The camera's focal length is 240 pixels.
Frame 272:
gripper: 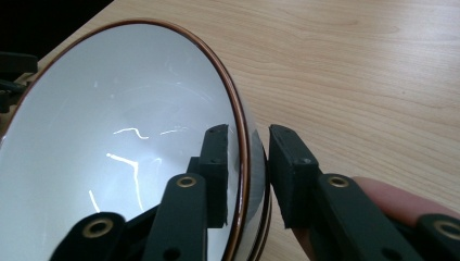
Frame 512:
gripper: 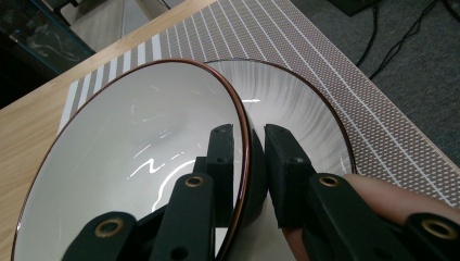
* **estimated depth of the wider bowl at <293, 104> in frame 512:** 148 millimetres
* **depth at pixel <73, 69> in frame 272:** 152 millimetres
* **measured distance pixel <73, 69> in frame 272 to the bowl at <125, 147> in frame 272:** 62 millimetres
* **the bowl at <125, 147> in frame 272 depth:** 173 millimetres
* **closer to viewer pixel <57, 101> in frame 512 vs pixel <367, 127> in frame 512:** Pixel <367, 127> in frame 512
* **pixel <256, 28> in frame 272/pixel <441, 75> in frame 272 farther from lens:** Pixel <256, 28> in frame 272
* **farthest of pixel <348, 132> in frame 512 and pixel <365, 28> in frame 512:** Pixel <365, 28> in frame 512
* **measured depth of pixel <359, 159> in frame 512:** 135 millimetres
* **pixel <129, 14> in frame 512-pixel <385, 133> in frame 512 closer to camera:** Pixel <385, 133> in frame 512
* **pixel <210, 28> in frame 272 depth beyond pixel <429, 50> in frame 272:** 81 millimetres
